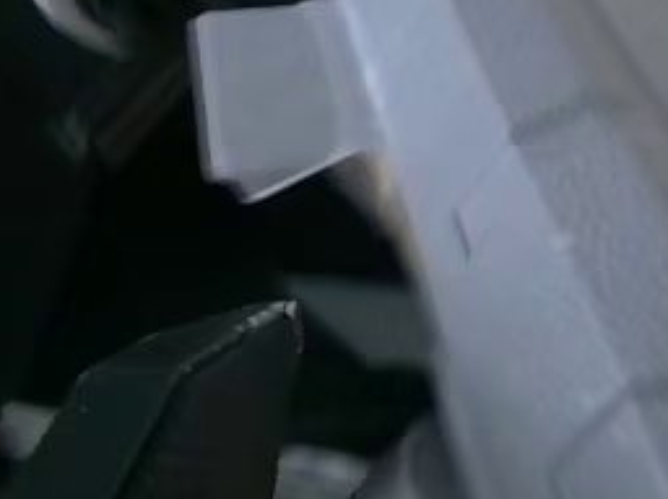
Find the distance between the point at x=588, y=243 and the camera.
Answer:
~96 millimetres
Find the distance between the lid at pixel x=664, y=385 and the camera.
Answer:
~82 millimetres
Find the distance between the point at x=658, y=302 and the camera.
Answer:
~88 millimetres
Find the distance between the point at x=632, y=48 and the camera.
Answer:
~135 millimetres
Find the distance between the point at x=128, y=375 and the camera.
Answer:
~80 millimetres
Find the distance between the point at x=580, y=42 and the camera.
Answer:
~126 millimetres
